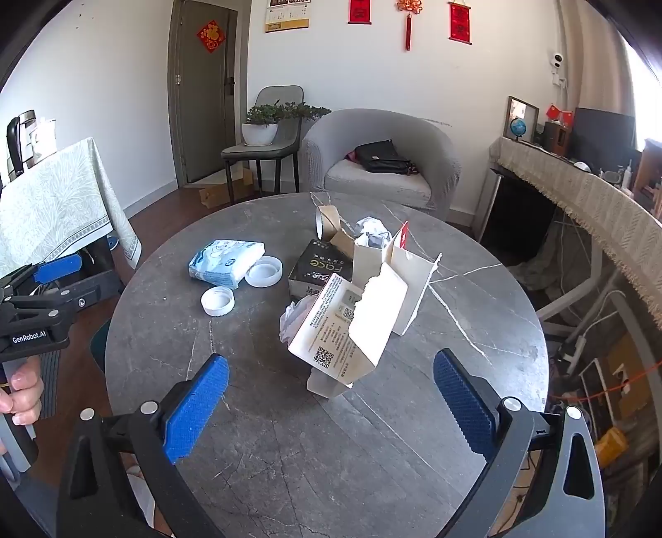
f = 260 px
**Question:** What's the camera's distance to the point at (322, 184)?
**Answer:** It's 108.9 centimetres away.

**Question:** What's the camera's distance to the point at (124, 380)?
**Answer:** It's 14.4 centimetres away.

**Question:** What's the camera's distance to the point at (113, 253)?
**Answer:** It's 117.9 centimetres away.

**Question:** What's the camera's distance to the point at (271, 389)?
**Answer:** It's 16.2 centimetres away.

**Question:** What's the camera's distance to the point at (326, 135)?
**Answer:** It's 102.1 centimetres away.

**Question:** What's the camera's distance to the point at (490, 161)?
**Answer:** It's 127.8 centimetres away.

